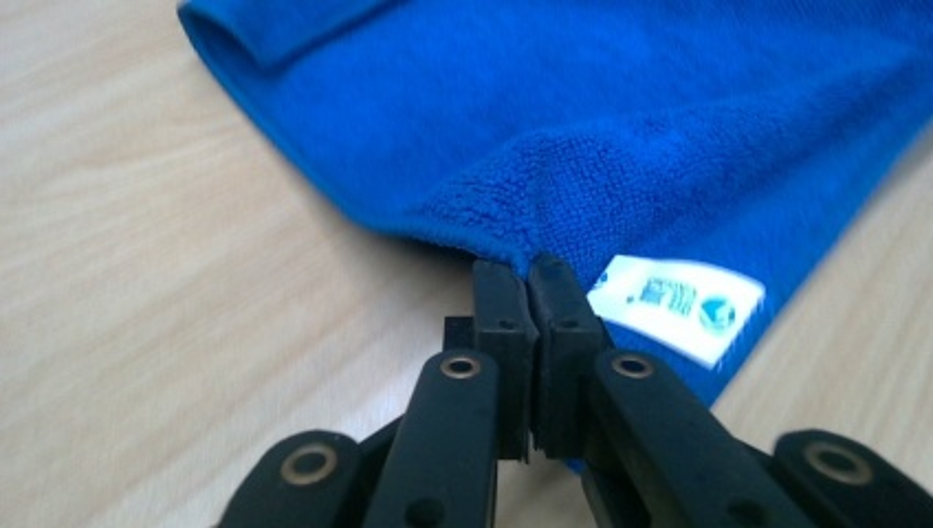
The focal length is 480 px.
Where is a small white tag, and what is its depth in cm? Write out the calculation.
Position in the image: (674, 304)
Edge pixels: (606, 266), (739, 328)
Size in pixels = sqrt((739 - 606)**2 + (328 - 266)**2) = 147 px
Actual size ~ 3.3 cm
Depth = focal length * actual size / size in pixels = 480 * 3.3 / 147 = 10.8 cm
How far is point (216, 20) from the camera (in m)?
0.166
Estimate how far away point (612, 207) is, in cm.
11.9
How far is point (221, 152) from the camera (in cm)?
15.9
